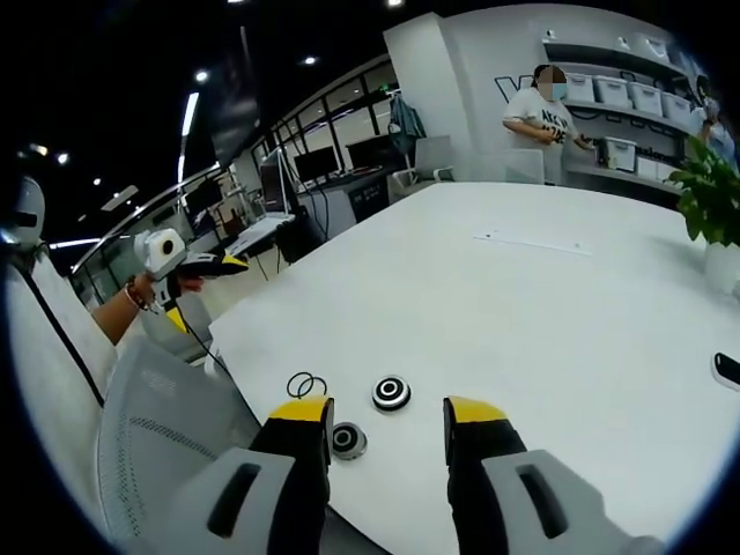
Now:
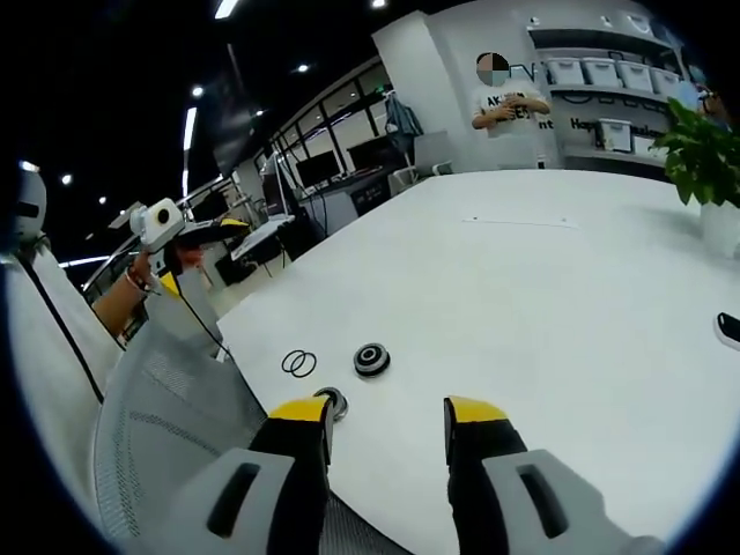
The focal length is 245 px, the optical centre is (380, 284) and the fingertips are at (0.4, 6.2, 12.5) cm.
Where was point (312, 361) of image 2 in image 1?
[322, 387]
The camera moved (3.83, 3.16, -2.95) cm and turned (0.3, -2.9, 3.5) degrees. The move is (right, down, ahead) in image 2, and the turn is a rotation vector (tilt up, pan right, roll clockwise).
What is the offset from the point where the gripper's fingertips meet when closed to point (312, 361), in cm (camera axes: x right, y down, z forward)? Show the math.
In image 1: (322, 387)
Lens distortion: too large to triangulate
Depth ≈ 33.3 cm
Right of the camera ≈ -9.8 cm
Down from the camera ≈ 11.2 cm
From the fingertips = (right, down, depth) - fingertips = (-9.8, 11.2, 33.3) - (0.4, 6.2, 12.5) = (-10.2, 5.0, 20.8) cm
Would the fingertips close on that exact spot? no
